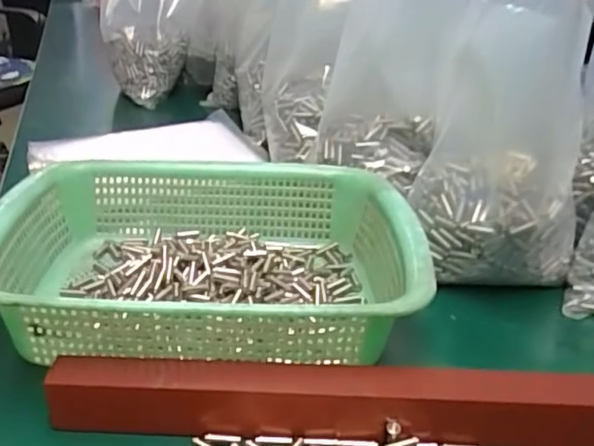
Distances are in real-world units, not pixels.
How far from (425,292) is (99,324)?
7.58 inches

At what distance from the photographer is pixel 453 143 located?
53.8 centimetres

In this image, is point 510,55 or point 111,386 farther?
point 510,55

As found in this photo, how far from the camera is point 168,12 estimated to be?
90.2 centimetres

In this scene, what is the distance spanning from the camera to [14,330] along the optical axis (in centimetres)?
35.8

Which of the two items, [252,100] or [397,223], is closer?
[397,223]

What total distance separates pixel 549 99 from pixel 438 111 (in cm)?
10.3

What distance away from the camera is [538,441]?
0.35 meters

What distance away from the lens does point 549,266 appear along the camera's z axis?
49.2cm

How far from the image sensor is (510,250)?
1.521ft

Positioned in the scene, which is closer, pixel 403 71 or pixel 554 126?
pixel 554 126

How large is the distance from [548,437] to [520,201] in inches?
7.18

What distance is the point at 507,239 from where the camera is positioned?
457 mm

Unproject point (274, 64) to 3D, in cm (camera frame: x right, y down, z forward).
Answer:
(-2.9, -18.7, 73.3)

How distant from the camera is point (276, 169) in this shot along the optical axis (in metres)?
0.52

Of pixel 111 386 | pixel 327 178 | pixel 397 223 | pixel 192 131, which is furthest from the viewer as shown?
pixel 192 131

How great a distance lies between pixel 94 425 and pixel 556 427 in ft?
0.87

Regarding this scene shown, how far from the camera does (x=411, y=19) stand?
1.674 ft

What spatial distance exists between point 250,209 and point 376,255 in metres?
0.12

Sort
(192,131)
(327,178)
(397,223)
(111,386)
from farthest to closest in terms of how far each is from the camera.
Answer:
(192,131) > (327,178) > (397,223) > (111,386)

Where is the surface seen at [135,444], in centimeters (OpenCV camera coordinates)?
(-9.6, 13.1, 34.6)

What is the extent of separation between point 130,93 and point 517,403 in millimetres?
730

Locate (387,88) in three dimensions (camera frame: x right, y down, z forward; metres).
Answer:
(0.077, -0.117, 0.546)
